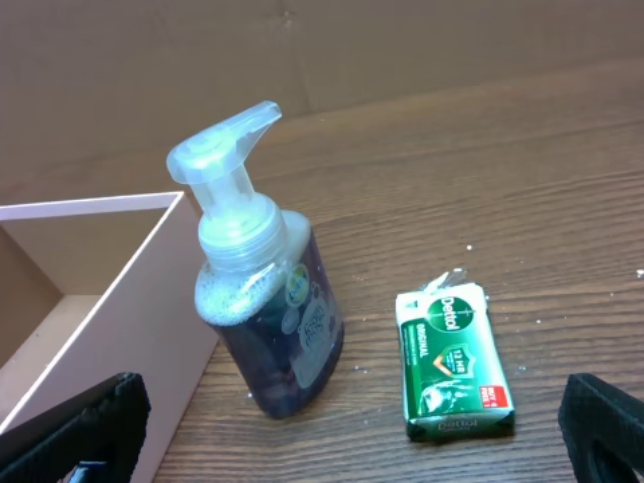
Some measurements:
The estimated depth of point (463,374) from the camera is 9 in.
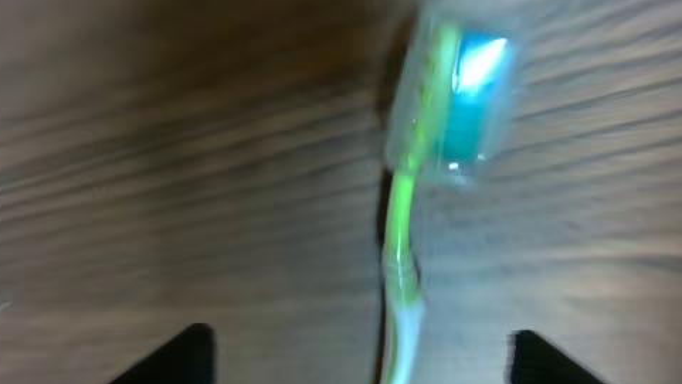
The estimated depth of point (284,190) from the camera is 5 in.
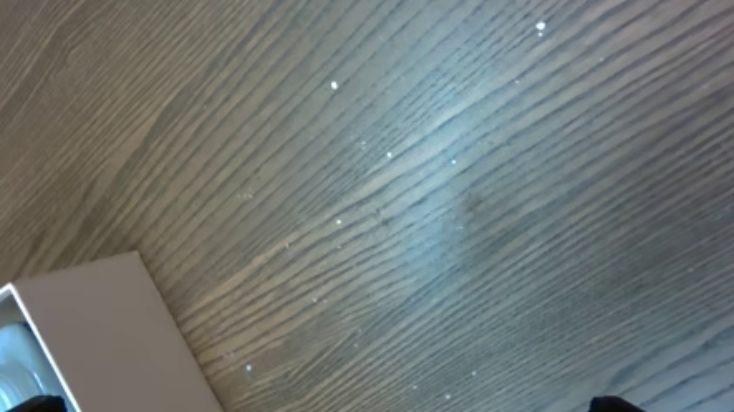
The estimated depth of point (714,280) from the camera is 11 in.
